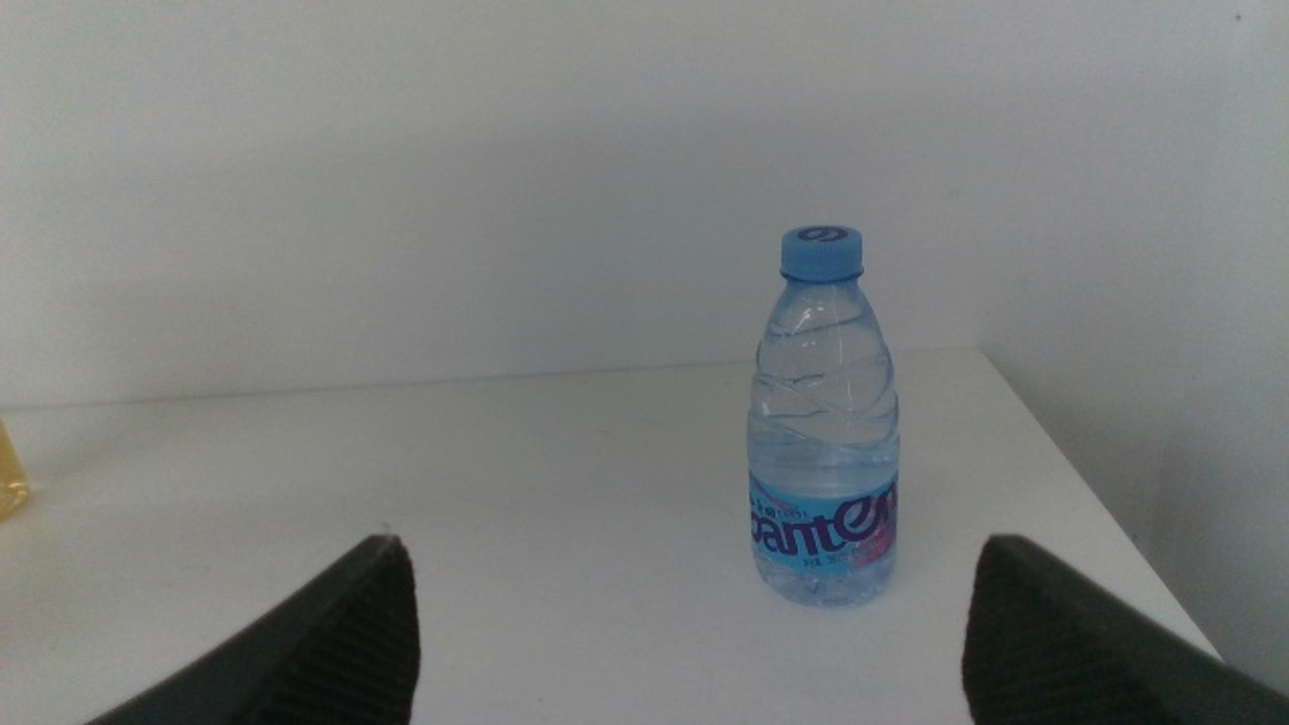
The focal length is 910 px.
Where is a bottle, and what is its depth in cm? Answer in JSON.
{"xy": [826, 403], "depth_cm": 36.8}
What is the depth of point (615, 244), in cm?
63.0
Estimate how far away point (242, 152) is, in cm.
60.6
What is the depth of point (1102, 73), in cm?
57.5
